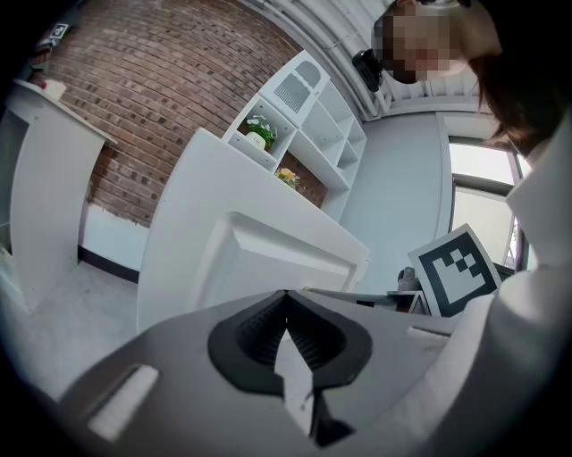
- Find the distance between the spot at pixel (281, 137) and the camera. No need to be exact.
- 75 cm
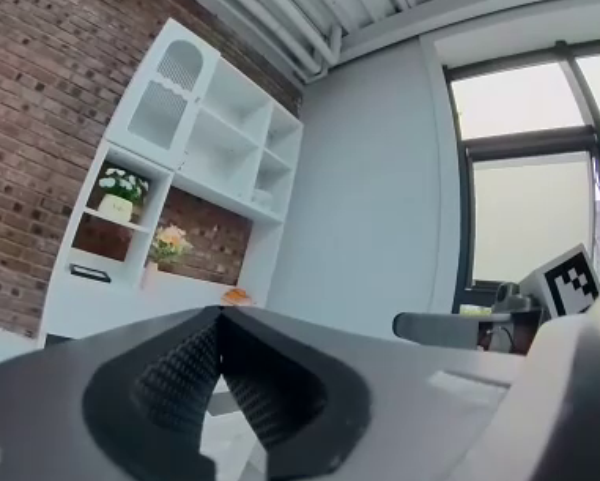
- Find the distance between the spot at pixel (120, 156) and the camera. No need to be exact.
- 66 cm
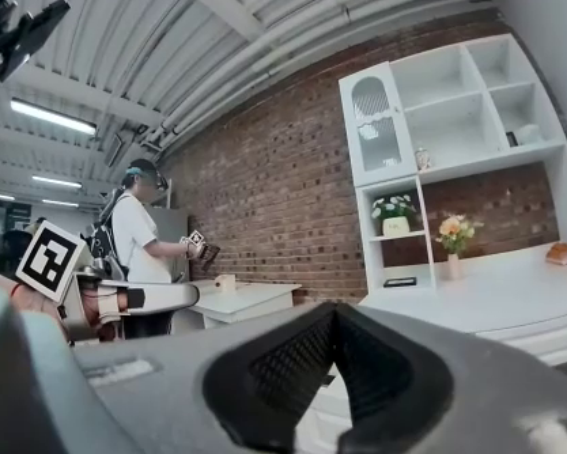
- Find the distance between the spot at pixel (452, 243) and the camera. No need to be exact.
- 68 cm
